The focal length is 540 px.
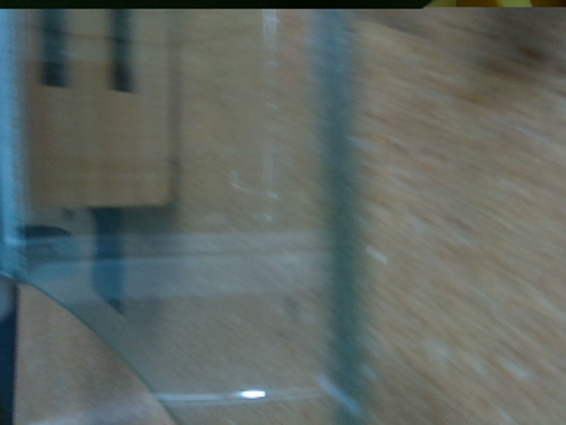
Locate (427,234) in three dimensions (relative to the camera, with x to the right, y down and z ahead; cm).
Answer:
(3.0, 0.5, 11.9)

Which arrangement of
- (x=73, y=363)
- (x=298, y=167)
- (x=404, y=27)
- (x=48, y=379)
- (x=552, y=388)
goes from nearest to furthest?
(x=552, y=388)
(x=404, y=27)
(x=298, y=167)
(x=73, y=363)
(x=48, y=379)

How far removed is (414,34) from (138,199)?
13.5 centimetres

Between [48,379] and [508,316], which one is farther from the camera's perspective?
[48,379]

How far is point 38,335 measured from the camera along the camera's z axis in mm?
534

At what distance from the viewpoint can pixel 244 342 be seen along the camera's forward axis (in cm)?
19.0

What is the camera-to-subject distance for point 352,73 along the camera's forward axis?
5.29 inches

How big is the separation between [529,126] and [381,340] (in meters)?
0.06

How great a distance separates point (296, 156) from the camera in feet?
0.52

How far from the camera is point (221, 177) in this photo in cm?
19.6

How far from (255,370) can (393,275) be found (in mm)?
79

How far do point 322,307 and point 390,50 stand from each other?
0.07 meters

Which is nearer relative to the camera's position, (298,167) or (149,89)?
(298,167)

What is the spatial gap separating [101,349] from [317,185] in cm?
25.6

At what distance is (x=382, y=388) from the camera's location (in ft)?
0.44

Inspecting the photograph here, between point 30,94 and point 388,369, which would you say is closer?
point 388,369

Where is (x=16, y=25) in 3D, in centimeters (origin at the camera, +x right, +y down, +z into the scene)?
(-9.3, -6.2, 18.3)

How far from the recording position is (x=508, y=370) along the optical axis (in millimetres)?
105

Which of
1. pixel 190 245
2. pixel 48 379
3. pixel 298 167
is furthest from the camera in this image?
pixel 48 379

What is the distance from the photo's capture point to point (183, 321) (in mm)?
235

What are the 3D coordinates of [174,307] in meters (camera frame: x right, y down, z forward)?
(-0.053, 0.043, 0.242)

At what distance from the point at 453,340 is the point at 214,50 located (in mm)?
130

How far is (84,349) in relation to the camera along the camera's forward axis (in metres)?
0.39
